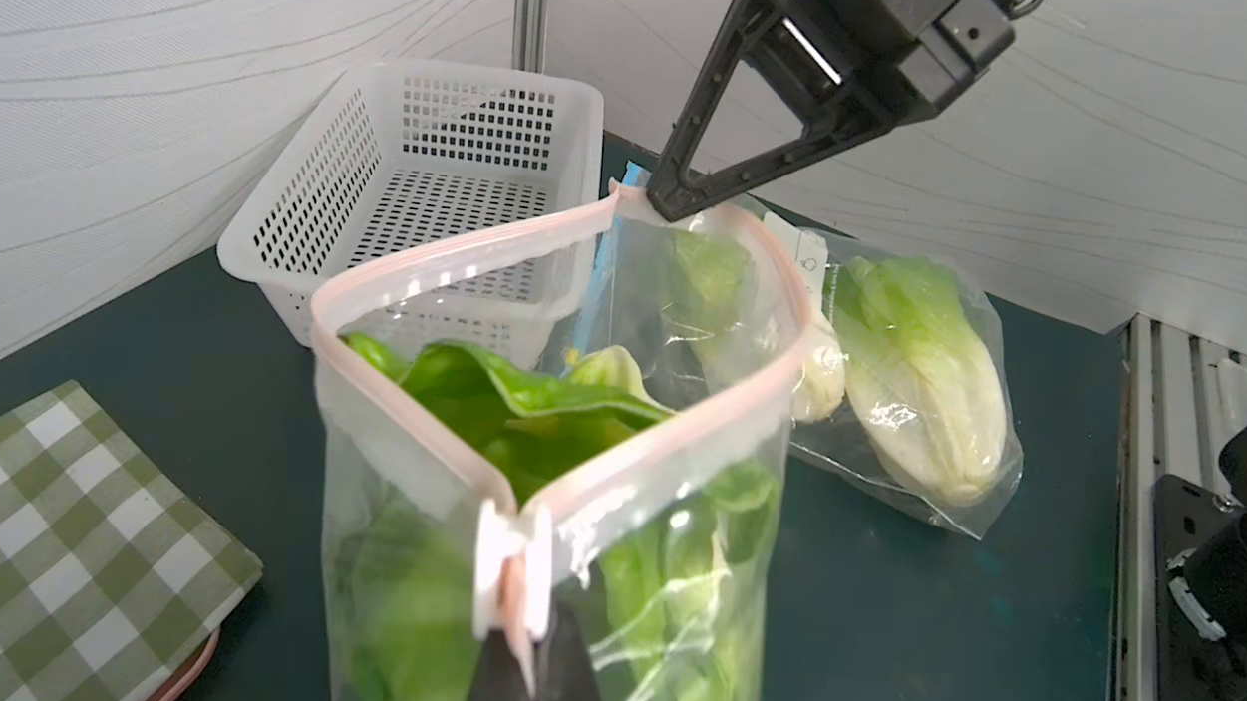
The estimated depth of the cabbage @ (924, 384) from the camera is 45.0 centimeters.
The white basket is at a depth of 76.0 centimeters.
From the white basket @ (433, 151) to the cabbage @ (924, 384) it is 52.5 centimeters.
